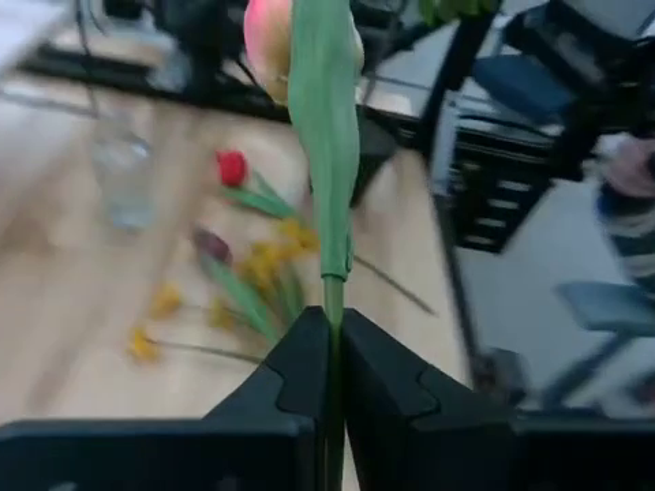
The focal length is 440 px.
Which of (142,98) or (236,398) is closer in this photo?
(236,398)

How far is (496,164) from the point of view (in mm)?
739

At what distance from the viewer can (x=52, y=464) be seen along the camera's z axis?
0.111 feet

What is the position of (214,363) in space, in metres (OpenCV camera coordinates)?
(-0.105, 0.109, 0.400)

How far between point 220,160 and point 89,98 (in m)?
0.25

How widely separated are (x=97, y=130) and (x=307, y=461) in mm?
662

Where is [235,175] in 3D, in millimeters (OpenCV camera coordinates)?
(-117, -89, 553)

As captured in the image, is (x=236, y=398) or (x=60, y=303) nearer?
(x=236, y=398)

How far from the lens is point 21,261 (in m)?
0.42

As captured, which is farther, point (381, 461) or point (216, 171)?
point (216, 171)

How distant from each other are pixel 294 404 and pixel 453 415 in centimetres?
2.1

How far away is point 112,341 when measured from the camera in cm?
38.8

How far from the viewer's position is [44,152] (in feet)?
1.76

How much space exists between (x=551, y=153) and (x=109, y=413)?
0.72m

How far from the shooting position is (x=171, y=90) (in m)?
0.67

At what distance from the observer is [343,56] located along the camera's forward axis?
0.348 ft

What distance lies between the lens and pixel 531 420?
0.124 feet
